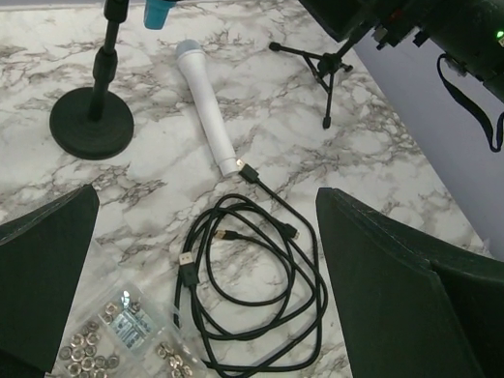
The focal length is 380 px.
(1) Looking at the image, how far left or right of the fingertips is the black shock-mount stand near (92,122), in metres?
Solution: My estimate is 0.171 m to the left.
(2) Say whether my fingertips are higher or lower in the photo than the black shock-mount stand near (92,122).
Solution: The fingertips are lower in the photo.
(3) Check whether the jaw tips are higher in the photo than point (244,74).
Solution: No.
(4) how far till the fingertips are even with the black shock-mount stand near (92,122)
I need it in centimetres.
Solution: 27.2 cm forward.
